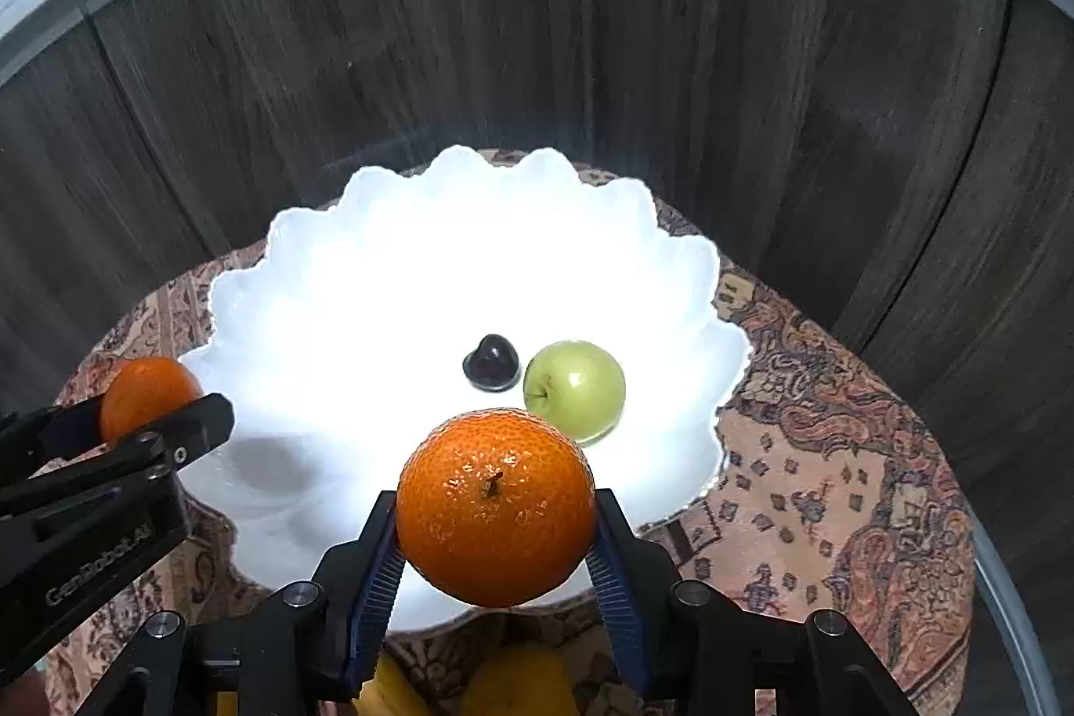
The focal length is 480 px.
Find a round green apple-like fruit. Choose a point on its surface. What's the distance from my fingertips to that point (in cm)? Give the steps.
Where the fingertips would meet: pixel (498, 507), depth ~ 12.9 cm
Round green apple-like fruit: pixel (572, 385), depth ~ 21.0 cm
Forward = object depth - fingertip depth = 21.0 - 12.9 = 8.1 cm
Right of the fingertips ~ 3.3 cm
Down from the fingertips ~ -3.2 cm
Distance = sqrt(forward**2 + right**2 + down**2) = sqrt(8.1**2 + 3.3**2 + (-3.2)**2) = 9.3 cm
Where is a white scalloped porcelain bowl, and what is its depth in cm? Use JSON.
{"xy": [337, 349], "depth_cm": 28.6}
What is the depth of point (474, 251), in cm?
30.7
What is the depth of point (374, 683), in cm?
16.7
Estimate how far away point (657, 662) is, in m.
0.06
